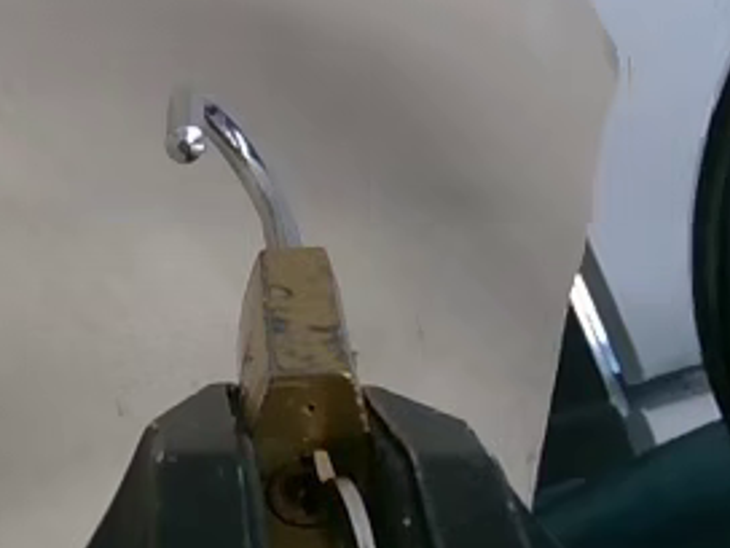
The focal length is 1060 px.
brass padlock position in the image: (x=299, y=382)
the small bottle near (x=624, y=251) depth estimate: no small bottle visible
